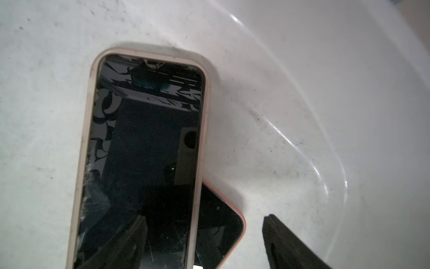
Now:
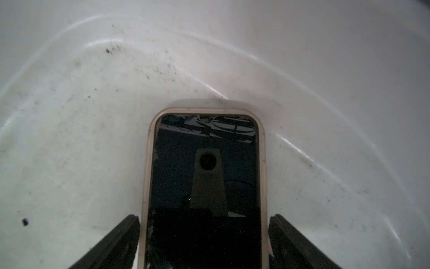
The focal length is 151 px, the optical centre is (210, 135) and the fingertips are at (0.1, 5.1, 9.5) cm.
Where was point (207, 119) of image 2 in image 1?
[154, 68]
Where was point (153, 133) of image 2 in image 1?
[96, 72]
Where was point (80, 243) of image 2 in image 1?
[24, 184]
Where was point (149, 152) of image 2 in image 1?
[91, 91]
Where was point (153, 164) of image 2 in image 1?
[94, 103]
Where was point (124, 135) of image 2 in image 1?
[67, 75]
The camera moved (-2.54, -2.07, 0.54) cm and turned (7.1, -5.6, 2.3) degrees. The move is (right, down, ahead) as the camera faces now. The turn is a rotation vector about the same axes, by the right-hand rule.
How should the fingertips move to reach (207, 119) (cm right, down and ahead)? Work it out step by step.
Match in image 1: (154, 68)
Lens distortion: small
Without the rotation = (154, 68) rotated by (-7.1, 5.6, -2.3) degrees = (170, 93)
Parallax in x = 170 - 207 = -37 px
Pixels from centre = 170 - 210 = -40 px
Depth = (focal length × move right - pixels from centre × move ahead) / parallax = (151 × (-2.54) - (-40) × 0.54) / (-37) = (-383.54 - (-21.6)) / (-37) = -361.94 / (-37) = 9.8 cm
Right of the camera = (x - centre x) × depth / focal length = (207 - 210) × 9.8 / 151 = -0.2 cm
Down from the camera = (y - centre y) × depth / focal length = (119 - 135) × 9.8 / 151 = -1.0 cm
From the fingertips = (right, down, depth) - fingertips = (-0.2, -1.0, 9.8) - (0.1, 5.1, 9.5) = (-0.3, -6.1, 0.3) cm
Between the fingers? no
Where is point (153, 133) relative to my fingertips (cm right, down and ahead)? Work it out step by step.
Match in image 1: (96, 72)
Lens distortion: small, but non-square pixels can throw off triangulation
Depth by eye ≈ 9.9 cm
Right of the camera = (x - centre x) × depth / focal length = (153 - 210) × 9.9 / 151 = -3.7 cm
Down from the camera = (y - centre y) × depth / focal length = (133 - 135) × 9.9 / 151 = -0.1 cm
From the fingertips = (right, down, depth) - fingertips = (-3.7, -0.1, 9.9) - (0.1, 5.1, 9.5) = (-3.8, -5.2, 0.4) cm
Between the fingers? no
